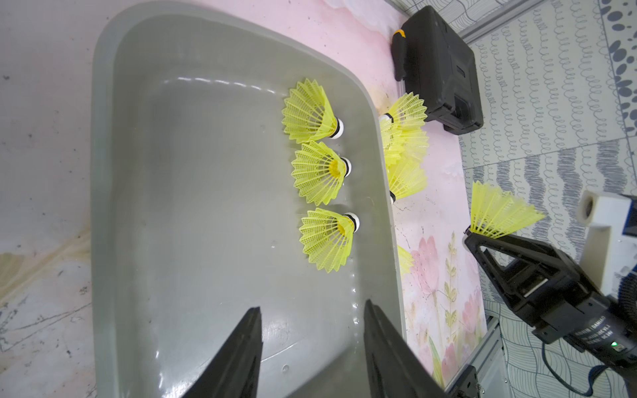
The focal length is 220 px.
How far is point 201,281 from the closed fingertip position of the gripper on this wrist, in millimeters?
137

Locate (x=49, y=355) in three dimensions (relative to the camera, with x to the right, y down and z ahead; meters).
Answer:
(-0.164, 0.094, 0.139)

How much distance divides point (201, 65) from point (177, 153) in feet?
0.246

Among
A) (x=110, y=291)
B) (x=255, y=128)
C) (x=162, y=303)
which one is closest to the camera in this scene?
(x=110, y=291)

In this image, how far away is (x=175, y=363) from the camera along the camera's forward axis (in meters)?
0.174

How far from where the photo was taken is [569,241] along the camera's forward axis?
0.496 meters

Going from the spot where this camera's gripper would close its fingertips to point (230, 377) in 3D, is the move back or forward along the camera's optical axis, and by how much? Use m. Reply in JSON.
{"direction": "back", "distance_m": 0.033}

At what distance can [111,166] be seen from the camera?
0.393ft

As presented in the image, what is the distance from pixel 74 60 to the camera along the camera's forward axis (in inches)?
6.32

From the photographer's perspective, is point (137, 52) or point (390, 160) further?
point (390, 160)

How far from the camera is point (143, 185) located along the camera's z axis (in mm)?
172

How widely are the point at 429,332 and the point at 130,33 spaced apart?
525mm

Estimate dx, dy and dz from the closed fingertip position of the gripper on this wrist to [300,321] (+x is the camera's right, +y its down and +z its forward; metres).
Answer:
(-0.015, 0.080, 0.148)

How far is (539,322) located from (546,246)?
8.1 cm

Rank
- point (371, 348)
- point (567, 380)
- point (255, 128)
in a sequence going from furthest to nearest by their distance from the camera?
1. point (567, 380)
2. point (255, 128)
3. point (371, 348)

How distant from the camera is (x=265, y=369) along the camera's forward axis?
0.215 m

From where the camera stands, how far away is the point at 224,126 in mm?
217

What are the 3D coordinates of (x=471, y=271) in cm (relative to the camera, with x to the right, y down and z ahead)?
(38.4, 17.6, 54.1)

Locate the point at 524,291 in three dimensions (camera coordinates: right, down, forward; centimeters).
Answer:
(22.1, 9.6, 23.4)

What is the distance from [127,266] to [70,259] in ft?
0.110

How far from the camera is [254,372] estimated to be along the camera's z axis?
0.269 feet

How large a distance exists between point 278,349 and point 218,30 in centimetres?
27.2

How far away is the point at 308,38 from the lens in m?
0.303

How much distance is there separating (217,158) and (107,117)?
0.303ft

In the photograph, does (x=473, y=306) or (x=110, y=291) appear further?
(x=473, y=306)

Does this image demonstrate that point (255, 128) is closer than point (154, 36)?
No

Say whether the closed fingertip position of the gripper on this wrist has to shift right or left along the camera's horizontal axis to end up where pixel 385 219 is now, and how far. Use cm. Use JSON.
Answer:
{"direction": "right", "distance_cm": 8.5}
